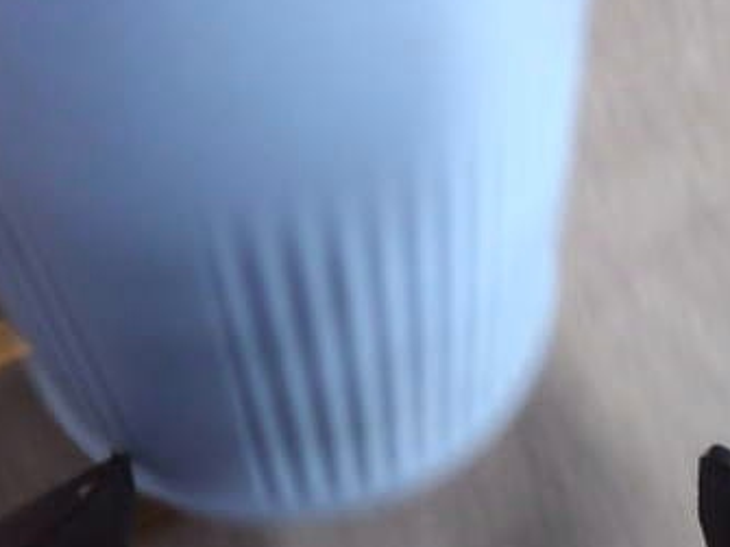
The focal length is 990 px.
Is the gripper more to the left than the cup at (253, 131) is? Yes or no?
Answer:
no
